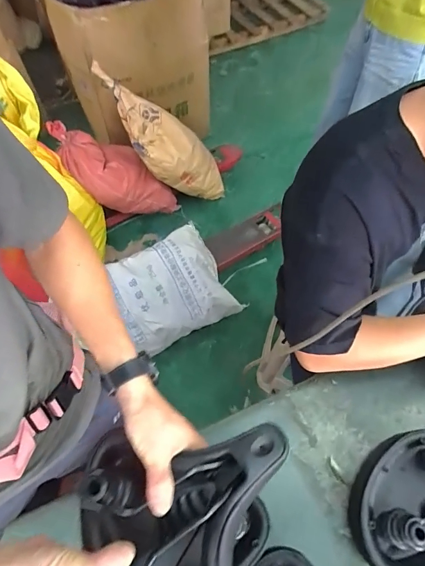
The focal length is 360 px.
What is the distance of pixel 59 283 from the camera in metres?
0.43

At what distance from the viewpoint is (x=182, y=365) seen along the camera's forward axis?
1485 millimetres

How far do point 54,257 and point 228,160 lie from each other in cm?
165.8

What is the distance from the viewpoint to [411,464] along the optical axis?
1.965 feet

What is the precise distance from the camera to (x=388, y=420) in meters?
0.69

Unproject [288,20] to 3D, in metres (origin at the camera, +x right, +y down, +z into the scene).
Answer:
(0.497, -1.715, 2.343)

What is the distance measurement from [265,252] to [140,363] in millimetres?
1352

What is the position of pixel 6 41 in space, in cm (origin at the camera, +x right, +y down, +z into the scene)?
(-88.5, -103.7, 153.7)

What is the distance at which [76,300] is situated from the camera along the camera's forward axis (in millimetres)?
432

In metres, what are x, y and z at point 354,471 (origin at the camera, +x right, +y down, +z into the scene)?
(0.254, 0.338, 0.642)

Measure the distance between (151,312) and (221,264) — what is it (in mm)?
477

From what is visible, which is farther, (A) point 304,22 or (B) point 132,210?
(A) point 304,22

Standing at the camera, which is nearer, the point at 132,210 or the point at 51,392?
the point at 51,392

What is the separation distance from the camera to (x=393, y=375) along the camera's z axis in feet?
2.38

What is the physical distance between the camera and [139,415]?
39.7 cm

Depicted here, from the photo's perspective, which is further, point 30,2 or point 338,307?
point 30,2

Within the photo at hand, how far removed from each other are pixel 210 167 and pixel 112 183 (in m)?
0.49

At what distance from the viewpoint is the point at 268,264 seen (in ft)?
5.59

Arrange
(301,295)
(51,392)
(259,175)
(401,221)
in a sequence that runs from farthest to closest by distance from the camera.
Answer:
1. (259,175)
2. (301,295)
3. (401,221)
4. (51,392)

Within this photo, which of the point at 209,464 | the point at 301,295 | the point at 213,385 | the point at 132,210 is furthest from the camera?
the point at 132,210

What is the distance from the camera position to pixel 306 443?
66.4cm

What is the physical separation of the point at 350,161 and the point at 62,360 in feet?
1.65

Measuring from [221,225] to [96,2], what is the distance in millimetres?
1017
